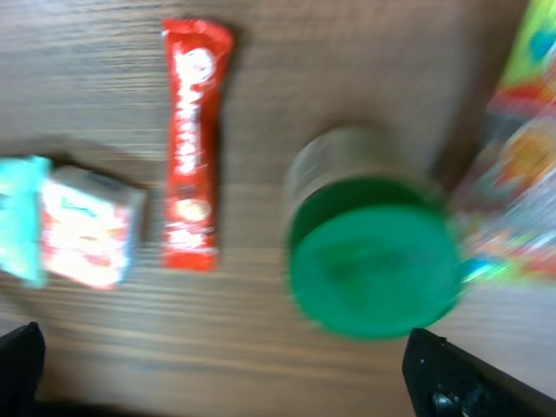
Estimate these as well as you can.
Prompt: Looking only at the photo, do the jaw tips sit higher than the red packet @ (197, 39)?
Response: No.

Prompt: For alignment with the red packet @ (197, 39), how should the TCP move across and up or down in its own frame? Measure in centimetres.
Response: It's 1.3 cm left and 6.9 cm up in the gripper's frame.

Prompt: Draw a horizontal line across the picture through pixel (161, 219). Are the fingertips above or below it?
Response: The fingertips appear below pixel (161, 219) in the picture.

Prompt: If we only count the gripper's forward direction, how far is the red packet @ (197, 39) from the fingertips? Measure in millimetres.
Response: Close to 116 mm.

